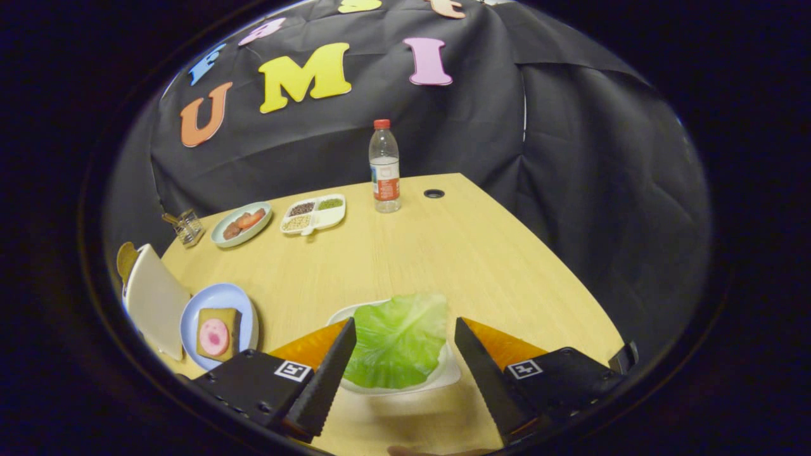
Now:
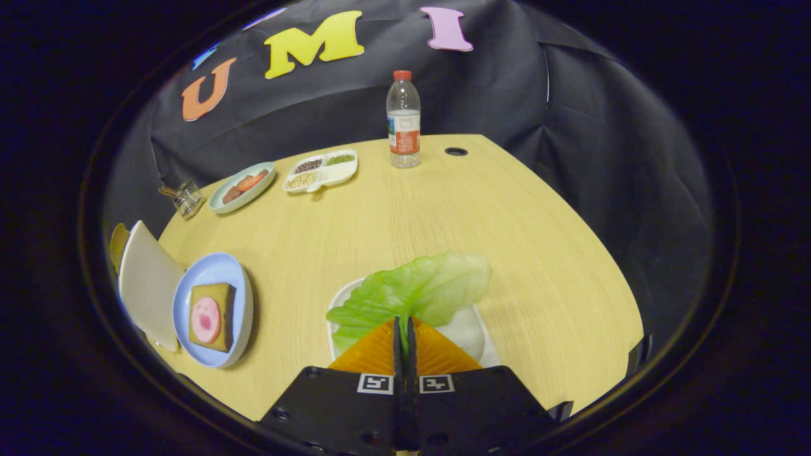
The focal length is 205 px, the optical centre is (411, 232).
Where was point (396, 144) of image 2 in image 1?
[378, 191]
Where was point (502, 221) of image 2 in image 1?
[471, 258]
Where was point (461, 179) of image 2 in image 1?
[437, 221]
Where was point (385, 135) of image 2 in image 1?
[370, 180]
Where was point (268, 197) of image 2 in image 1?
[267, 236]
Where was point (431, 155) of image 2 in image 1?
[411, 198]
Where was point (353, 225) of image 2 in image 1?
[342, 266]
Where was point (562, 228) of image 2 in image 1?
[530, 259]
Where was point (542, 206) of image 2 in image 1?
[511, 240]
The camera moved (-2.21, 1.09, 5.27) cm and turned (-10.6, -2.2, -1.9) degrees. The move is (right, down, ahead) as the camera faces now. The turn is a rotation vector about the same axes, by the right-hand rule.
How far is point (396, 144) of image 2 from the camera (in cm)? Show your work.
Same point in image 1: (378, 191)
Lens distortion: too large to triangulate
Estimated depth ≈ 36.2 cm
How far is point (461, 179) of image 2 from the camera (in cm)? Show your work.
Same point in image 1: (437, 221)
Lens distortion: too large to triangulate
Estimated depth ≈ 37.5 cm
